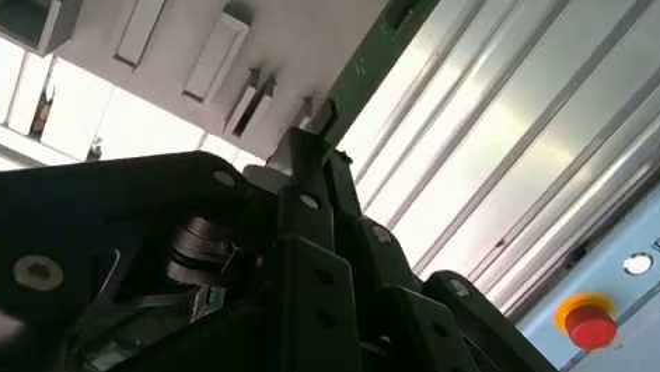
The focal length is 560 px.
* **grip width for the red button at [590, 324]:** 3 centimetres
* **the red button at [590, 324] depth (from camera):** 35 centimetres
